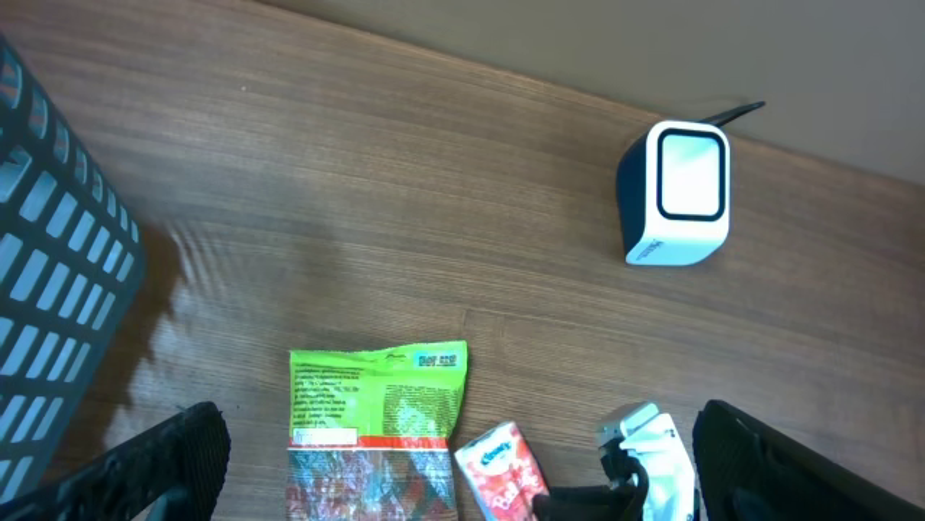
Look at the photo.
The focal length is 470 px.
Q1. The white barcode scanner: nearer than 570 millimetres to the end effector's fingertips?
A1. yes

Q2. Need the left-right offset of the green snack bag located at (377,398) wrt the fingertips. Use mm. Use a full sentence.
A2. The lateral shift required before the jaws line up with the green snack bag is 64 millimetres to the left.

Q3. Approach-axis distance from fingertips to the green snack bag, please. Use mm. Use a full sentence.
A3. The along-axis distance from the fingertips to the green snack bag works out to 208 millimetres.

